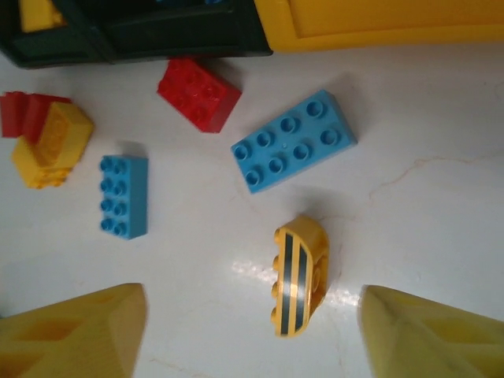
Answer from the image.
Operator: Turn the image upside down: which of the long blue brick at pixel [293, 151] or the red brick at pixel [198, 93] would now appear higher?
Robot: The long blue brick
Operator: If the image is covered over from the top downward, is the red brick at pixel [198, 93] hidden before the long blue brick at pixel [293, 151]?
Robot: Yes
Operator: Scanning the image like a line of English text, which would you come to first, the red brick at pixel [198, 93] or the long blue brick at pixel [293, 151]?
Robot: The red brick
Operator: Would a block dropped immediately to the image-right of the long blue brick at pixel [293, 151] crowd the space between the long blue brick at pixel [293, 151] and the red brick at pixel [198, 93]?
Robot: No
